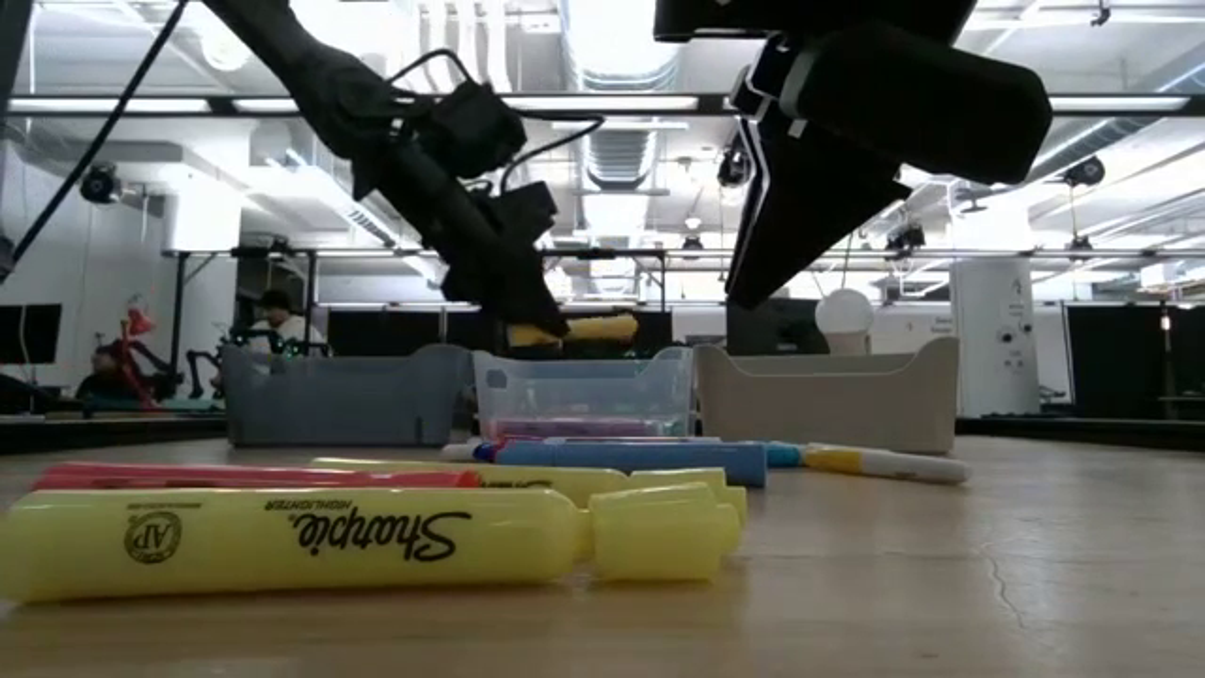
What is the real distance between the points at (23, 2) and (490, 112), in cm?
32.7
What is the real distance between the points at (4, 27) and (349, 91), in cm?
21.5
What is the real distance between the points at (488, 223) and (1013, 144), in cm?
42.1
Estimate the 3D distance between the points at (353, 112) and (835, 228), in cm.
39.4
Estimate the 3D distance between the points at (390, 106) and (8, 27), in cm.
24.7
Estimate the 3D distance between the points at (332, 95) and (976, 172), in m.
0.46
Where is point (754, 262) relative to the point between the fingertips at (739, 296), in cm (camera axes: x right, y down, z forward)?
0.2, -1.2, -2.0
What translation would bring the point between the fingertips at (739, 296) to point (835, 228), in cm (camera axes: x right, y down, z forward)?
2.9, -2.3, -3.5
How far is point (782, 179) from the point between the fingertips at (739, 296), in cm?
5.9
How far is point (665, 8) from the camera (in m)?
0.21
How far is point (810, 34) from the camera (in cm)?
20.4
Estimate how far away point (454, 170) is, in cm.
54.6
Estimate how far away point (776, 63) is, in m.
0.28
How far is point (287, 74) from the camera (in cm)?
47.7
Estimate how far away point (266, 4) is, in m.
0.47
